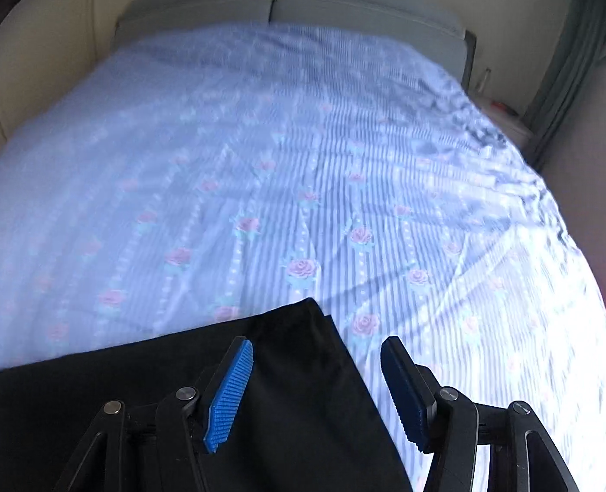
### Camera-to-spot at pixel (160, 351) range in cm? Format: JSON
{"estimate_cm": 15.7}

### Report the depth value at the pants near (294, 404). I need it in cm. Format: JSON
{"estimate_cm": 14.5}

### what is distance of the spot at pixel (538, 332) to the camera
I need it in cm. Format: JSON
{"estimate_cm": 19.6}

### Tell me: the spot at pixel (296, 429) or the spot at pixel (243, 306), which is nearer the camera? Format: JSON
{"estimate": "spot at pixel (296, 429)"}

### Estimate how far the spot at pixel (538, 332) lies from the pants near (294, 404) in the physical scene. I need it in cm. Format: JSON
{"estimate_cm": 26.9}

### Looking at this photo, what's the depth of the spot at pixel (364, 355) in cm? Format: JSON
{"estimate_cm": 17.7}

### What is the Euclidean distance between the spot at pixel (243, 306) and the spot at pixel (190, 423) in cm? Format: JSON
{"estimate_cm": 13.1}

